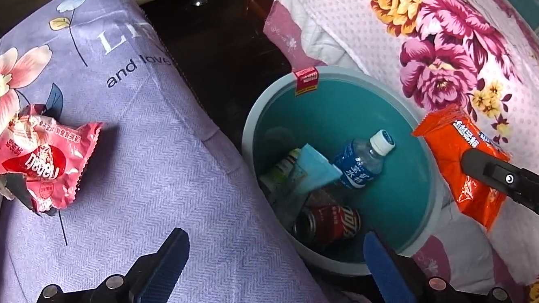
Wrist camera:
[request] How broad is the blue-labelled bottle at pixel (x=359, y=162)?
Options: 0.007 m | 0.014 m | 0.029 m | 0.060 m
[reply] 0.060 m
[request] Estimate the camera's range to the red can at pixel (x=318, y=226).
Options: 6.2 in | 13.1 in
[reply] 13.1 in
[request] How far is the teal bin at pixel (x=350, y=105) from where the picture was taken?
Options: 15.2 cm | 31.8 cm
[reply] 31.8 cm
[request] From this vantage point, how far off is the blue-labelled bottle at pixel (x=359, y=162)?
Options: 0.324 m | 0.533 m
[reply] 0.324 m
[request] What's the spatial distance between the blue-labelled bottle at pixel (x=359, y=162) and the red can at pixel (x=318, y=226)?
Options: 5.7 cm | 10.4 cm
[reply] 10.4 cm
